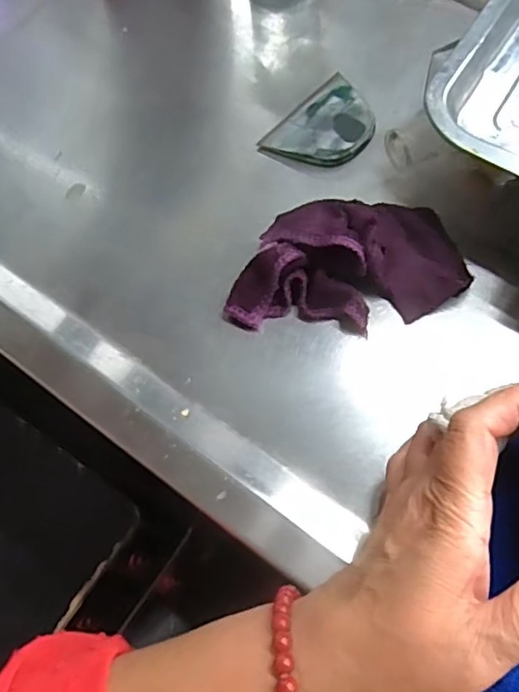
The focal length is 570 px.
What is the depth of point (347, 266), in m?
0.323
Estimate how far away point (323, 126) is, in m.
0.401
